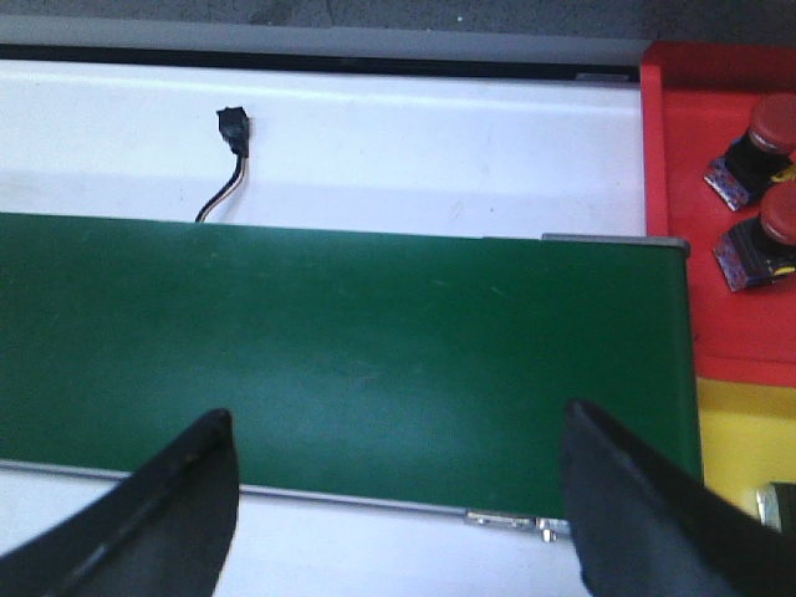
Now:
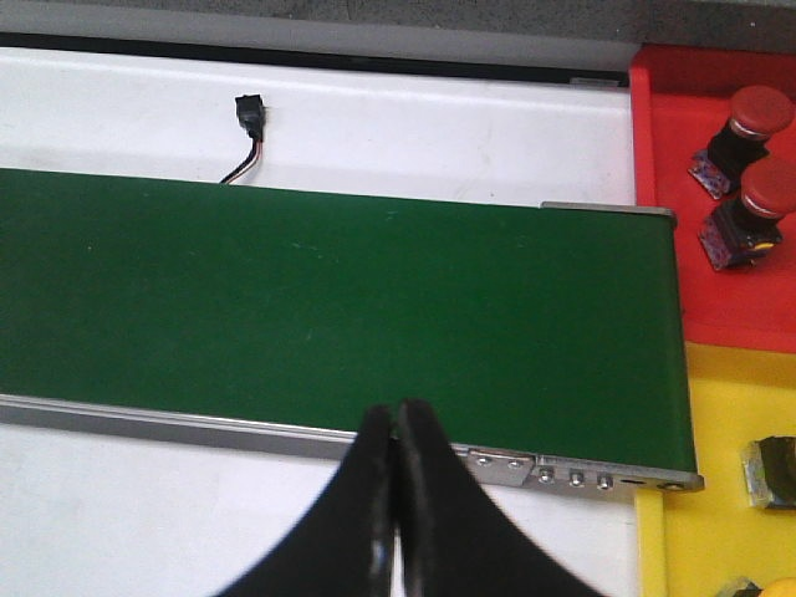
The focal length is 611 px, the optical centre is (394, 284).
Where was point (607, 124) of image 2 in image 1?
[616, 126]
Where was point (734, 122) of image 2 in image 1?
[754, 135]
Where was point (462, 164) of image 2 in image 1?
[459, 177]
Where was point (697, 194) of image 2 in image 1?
[713, 205]
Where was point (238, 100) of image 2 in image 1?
[219, 113]
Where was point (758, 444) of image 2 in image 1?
[774, 486]
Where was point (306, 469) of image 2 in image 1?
[303, 518]
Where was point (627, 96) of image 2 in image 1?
[638, 94]
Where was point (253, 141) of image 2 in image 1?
[237, 157]
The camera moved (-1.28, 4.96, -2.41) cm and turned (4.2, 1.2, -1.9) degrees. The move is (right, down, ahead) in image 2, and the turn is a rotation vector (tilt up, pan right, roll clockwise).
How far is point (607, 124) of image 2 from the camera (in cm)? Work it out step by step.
Match in image 1: (616, 126)
Lens distortion: small
Corrected for the turn = (616, 126) rotated by (-4.2, -1.2, 1.9) degrees = (603, 181)
Shift in y = 181 - 124 = 57 px
Pixels from centre = 181 - 284 = -103 px
Depth = (focal length · move down - pixels from centre · move ahead) / shift = (611 · 4.96 - (-103) · (-2.41)) / 57 = (3030.56 - 248.23) / 57 = 2782.33 / 57 = 48.8 cm
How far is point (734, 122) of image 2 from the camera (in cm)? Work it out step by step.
Match in image 1: (754, 135)
Lens distortion: small
Corrected for the turn = (754, 135) rotated by (-4.2, -1.2, 1.9) degrees = (736, 195)
Shift in y = 195 - 122 = 73 px
Pixels from centre = 195 - 284 = -89 px
Depth = (focal length · move down - pixels from centre · move ahead) / shift = (611 · 4.96 - (-89) · (-2.41)) / 73 = (3030.56 - 214.49) / 73 = 2816.07 / 73 = 38.6 cm
